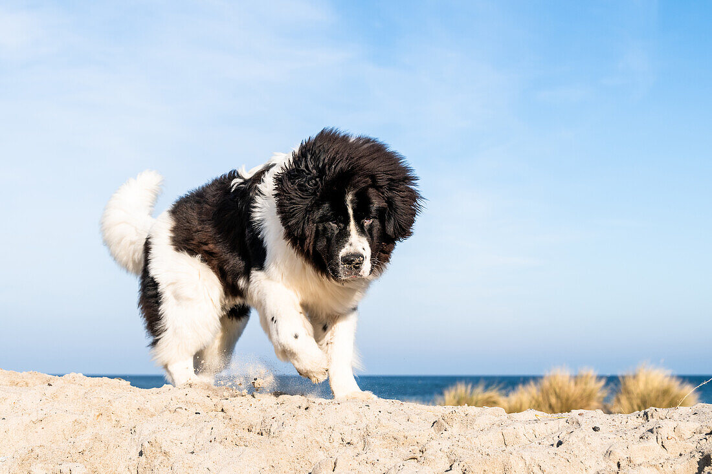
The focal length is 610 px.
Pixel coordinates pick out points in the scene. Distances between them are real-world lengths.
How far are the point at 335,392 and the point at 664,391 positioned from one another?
17.2ft

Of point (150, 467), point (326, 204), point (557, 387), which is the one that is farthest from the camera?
point (557, 387)

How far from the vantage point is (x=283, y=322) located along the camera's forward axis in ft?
15.7

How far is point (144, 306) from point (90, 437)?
2.08 metres

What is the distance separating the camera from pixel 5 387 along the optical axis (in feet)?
17.0

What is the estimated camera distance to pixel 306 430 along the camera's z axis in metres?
3.69

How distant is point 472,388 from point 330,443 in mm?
6706

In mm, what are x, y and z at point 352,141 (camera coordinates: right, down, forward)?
(-30, -801, 5168)

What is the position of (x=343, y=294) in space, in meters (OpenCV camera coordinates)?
(-0.11, 0.49, 5.27)

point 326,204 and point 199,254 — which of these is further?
point 199,254

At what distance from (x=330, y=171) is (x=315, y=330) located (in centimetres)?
151

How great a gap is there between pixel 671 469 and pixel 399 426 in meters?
1.47

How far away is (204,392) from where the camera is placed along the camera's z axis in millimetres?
4965

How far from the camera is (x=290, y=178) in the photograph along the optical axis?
5.00 metres

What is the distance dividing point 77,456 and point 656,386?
7.16m

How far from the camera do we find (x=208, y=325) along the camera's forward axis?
5.79 m

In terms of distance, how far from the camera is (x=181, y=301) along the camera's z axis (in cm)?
573

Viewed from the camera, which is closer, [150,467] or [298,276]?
[150,467]

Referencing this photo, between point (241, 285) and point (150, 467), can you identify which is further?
point (241, 285)

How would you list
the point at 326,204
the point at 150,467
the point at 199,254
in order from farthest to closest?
1. the point at 199,254
2. the point at 326,204
3. the point at 150,467

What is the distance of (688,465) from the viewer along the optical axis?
2953mm

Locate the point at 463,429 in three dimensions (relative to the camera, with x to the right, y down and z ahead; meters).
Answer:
(0.64, 1.15, 3.65)

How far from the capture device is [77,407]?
14.9 ft
